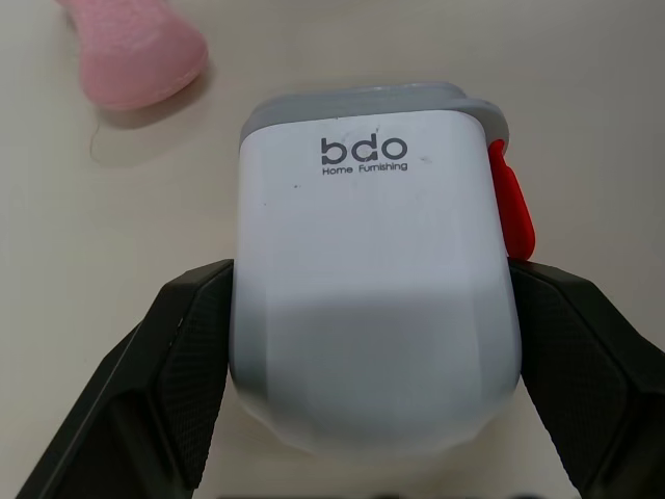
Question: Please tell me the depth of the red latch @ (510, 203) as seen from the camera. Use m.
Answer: 0.103

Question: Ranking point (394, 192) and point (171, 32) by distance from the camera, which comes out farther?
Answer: point (171, 32)

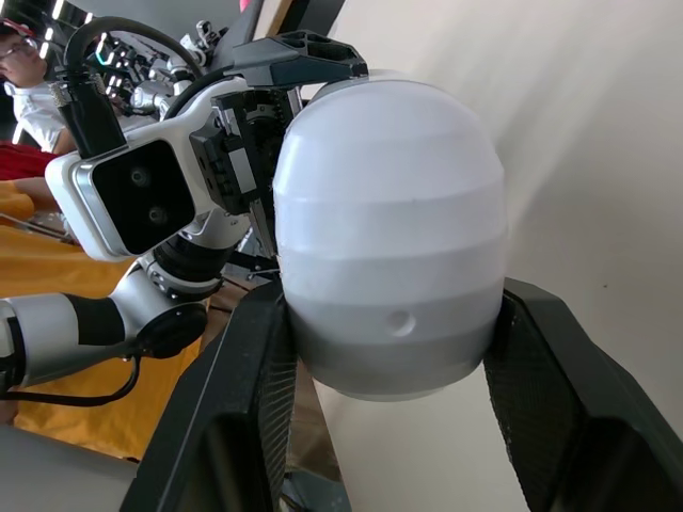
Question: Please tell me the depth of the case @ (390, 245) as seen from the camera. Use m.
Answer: 0.069

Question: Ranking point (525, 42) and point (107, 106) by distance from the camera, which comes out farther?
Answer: point (525, 42)

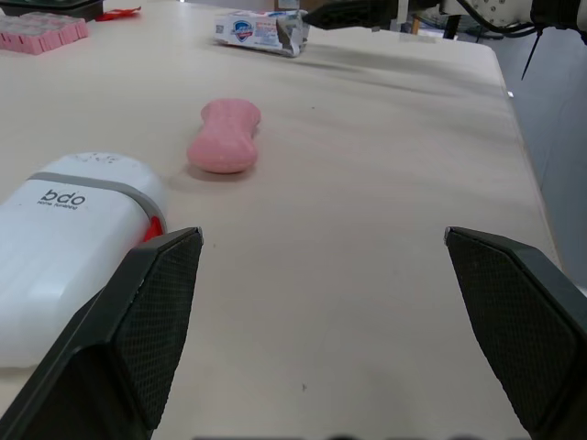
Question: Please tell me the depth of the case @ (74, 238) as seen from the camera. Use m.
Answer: 0.143

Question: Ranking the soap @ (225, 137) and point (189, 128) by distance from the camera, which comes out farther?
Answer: point (189, 128)

